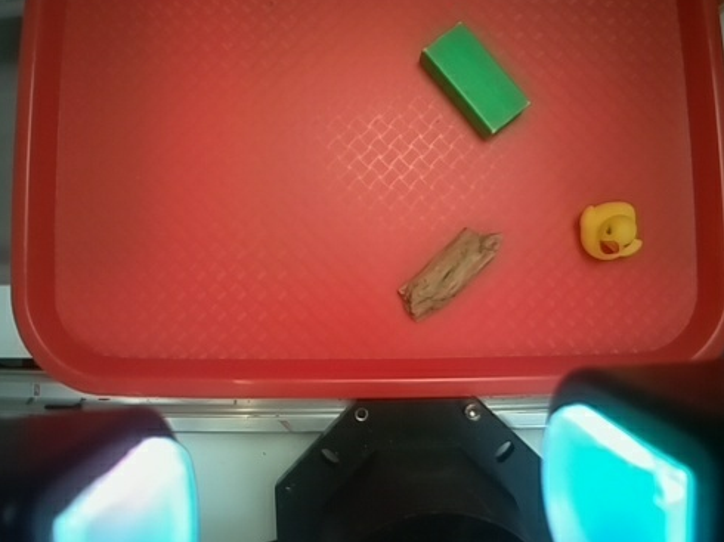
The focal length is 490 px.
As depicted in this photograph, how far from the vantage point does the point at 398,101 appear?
0.901 ft

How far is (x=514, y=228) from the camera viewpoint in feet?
0.91

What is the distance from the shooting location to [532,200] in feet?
0.91

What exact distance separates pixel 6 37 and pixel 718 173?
43.6 cm

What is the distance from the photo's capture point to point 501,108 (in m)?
0.26

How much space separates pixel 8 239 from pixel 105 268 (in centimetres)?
7.1

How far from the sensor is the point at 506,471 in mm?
266

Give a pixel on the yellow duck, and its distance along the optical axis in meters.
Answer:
(609, 232), 0.261 meters

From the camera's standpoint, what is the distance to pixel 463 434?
26.7 centimetres

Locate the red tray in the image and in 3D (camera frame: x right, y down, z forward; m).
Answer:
(219, 152), at (-0.080, -0.066, 0.270)

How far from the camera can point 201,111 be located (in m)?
0.27

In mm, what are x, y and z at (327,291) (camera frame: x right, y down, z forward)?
(-19, 12, 272)

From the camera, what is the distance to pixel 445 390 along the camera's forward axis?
0.26 m

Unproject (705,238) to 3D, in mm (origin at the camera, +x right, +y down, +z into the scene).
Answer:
(203, -18, 275)

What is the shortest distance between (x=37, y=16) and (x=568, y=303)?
1.125ft

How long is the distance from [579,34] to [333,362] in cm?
24.2
